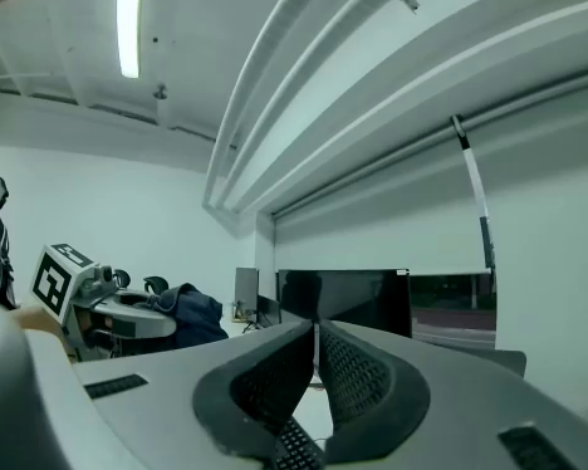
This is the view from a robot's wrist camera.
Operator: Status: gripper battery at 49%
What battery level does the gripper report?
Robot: The gripper's battery is at 49%.
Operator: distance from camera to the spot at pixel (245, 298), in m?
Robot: 1.5 m.
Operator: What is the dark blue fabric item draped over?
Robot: a chair
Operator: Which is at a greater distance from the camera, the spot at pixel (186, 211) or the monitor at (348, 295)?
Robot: The spot at pixel (186, 211).
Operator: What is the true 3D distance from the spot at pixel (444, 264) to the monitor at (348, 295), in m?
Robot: 0.5 m.
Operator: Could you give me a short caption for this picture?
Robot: A gripper's-eye view of an office with white walls, pipes along the ceiling and a dark monitor.
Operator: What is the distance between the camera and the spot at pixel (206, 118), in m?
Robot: 2.5 m.
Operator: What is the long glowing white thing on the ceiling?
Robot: a ceiling light
